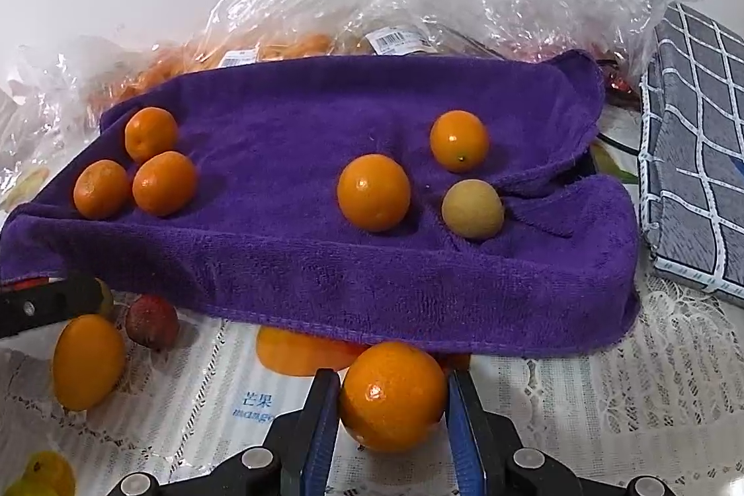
Someone told to hand over the left one of the red fruit at <151, 324> and the oval orange fruit at <393, 389>, as seen in this photo, gives the red fruit at <151, 324>. Was that wrong? Answer: No.
Is it wrong to say that the small orange at <372, 186> sits left of the red fruit at <151, 324> from the camera's point of view? Answer: Yes.
Scanning this photo from top to bottom, which do you reach first, the red fruit at <151, 324> or the small orange at <372, 186>? Answer: The small orange.
